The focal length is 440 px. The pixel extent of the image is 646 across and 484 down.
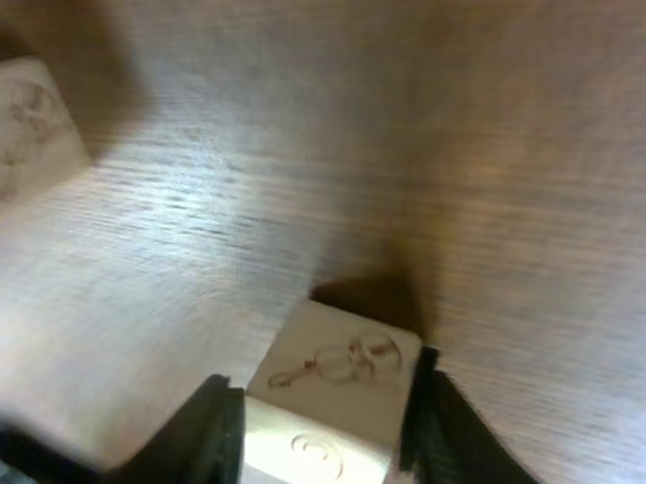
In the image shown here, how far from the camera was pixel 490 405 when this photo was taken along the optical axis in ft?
0.352

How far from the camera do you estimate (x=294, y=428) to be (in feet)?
0.254

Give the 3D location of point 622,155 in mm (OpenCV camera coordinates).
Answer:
(45, -13, 67)

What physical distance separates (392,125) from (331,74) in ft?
0.046

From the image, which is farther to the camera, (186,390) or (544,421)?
(186,390)

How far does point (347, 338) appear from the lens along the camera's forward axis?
0.302 ft

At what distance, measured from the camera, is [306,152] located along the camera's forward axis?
0.288 feet

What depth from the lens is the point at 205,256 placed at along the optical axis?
0.119 m

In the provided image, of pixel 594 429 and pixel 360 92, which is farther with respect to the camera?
pixel 594 429

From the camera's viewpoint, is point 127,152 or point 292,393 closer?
point 292,393

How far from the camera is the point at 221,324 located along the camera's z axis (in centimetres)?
13.4

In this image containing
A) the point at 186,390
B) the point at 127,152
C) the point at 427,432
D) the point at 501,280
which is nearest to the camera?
the point at 427,432

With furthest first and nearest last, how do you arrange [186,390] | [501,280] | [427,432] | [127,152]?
1. [186,390]
2. [127,152]
3. [501,280]
4. [427,432]

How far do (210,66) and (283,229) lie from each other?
3.8 cm

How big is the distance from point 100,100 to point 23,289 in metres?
0.120

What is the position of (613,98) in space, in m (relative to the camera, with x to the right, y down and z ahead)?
(0.041, -0.020, 0.064)

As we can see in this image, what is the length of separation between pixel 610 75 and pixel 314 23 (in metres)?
0.045

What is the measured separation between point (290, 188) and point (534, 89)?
4.9cm

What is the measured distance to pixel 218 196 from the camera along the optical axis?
0.104m

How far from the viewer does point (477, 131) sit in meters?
0.073

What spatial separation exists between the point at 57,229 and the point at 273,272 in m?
0.083

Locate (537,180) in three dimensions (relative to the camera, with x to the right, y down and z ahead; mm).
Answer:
(35, -10, 74)

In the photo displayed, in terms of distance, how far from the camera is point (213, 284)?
124 millimetres
